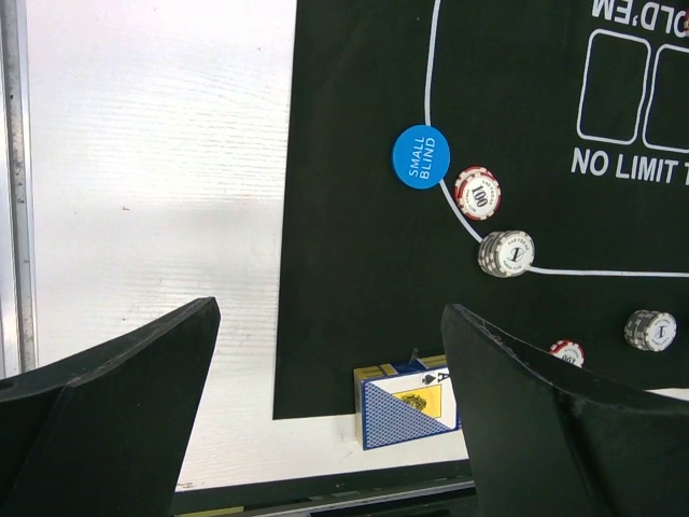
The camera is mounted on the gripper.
Query: How far away from the viewer does the point at (x=638, y=145) sit? A rough figure will do.
Result: about 40cm
Query: Say the depth of the point at (x=64, y=386). A rough figure will do.
Result: about 7cm
Query: Is the point at (x=415, y=192) at less than 25cm from the camera?
Result: no
Query: What distance is the point at (x=361, y=254) from the camera at? A rough figure will do.
Result: about 34cm
Query: What's the camera depth reading for the point at (x=276, y=354)? A rough figure will do.
Result: about 34cm
Query: please estimate depth for the point at (x=318, y=437)
A rough figure will do.
Result: about 36cm
Query: How far away from the viewer does the point at (x=292, y=380) sit? A rough figure will do.
Result: about 34cm
